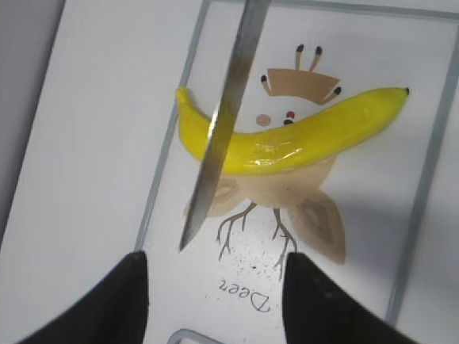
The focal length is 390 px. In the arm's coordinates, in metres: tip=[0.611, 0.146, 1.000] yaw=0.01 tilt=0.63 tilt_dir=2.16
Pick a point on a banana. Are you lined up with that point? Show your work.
Banana: at (285, 148)
Where the gripper would land if lowered straight down: (309, 258)
Offset right in the image ≈ -0.009 m
Offset up in the image ≈ 0.082 m
Image right, in the arm's axes = (cos(yaw), sin(yaw)) = (cos(0.01), sin(0.01)) = (1.000, 0.010)
Image up, in the arm's axes = (-sin(yaw), cos(yaw)) = (-0.010, 1.000)
Move = offset right × image right + offset up × image up = -0.009 × (1.000, 0.010) + 0.082 × (-0.010, 1.000) = (-0.010, 0.082) m
New position = tip + move = (0.611, 0.146) + (-0.010, 0.082) = (0.601, 0.228) m
Distance to move = √((-0.010)² + 0.082²) = 0.083 m
Lined up (within 0.02 m)? 0.083 ≥ 0.02, so no
